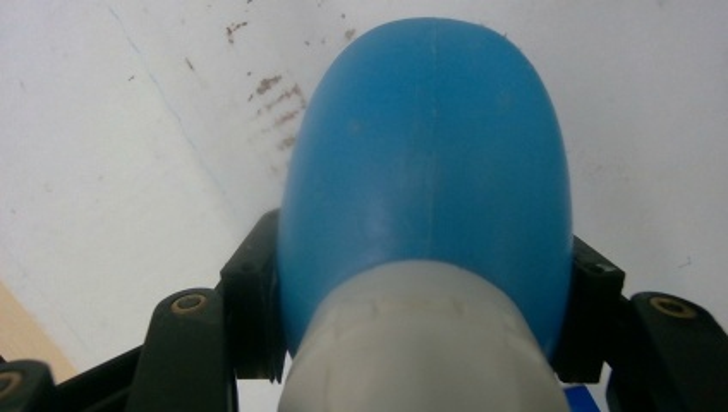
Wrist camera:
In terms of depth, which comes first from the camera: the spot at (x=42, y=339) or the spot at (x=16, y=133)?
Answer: spot at (x=16, y=133)
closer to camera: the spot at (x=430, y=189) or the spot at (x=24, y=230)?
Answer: spot at (x=430, y=189)
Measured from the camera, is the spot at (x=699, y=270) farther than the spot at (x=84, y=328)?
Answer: no
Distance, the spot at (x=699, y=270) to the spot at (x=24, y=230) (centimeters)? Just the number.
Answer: 44.9
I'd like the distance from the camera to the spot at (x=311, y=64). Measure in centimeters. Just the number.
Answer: 21.0
